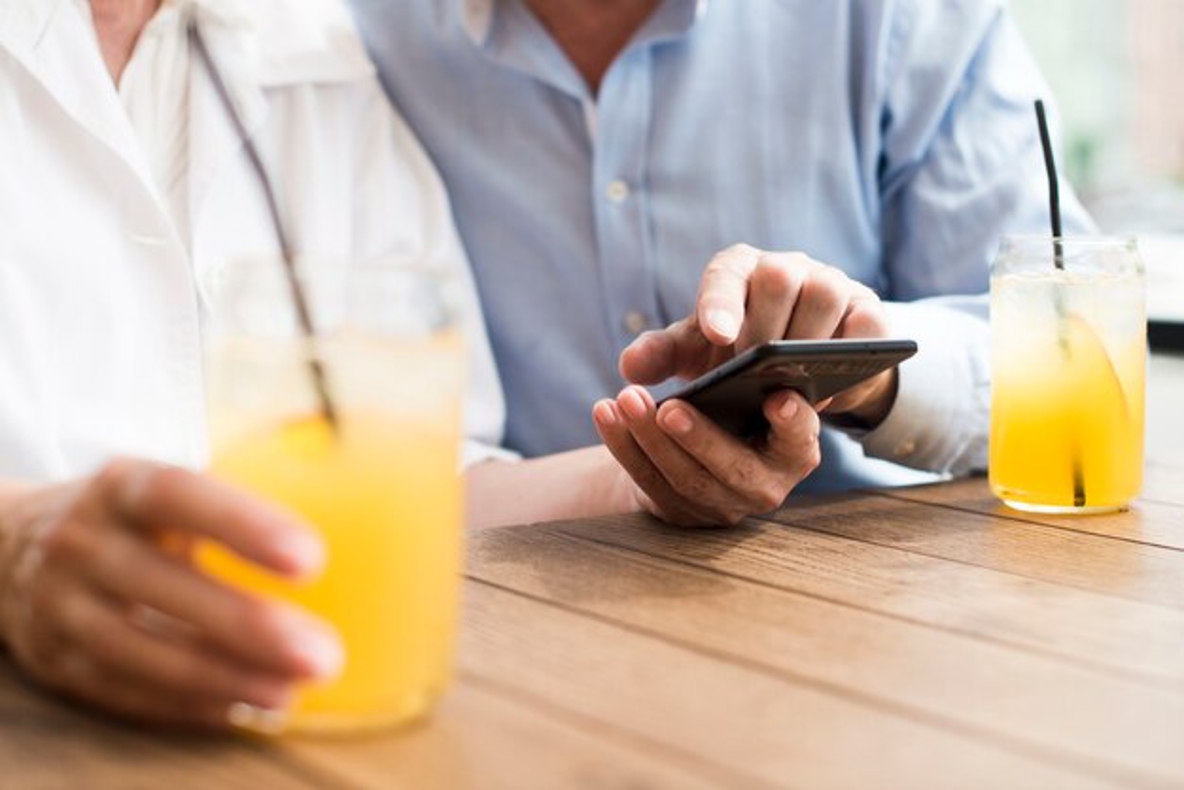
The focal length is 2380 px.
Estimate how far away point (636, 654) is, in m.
0.807
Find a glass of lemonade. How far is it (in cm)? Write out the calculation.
Pixel: (348, 465)
Edges: (314, 265), (398, 722)
Size in pixels = √((398 - 314)² + (722 - 265)²) = 465 px
True size ≈ 14.1 cm
Depth = focal length × true size / size in pixels = 2380 × 14.1 / 465 = 72.2 cm
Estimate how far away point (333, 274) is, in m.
0.718
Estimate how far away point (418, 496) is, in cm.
72.5
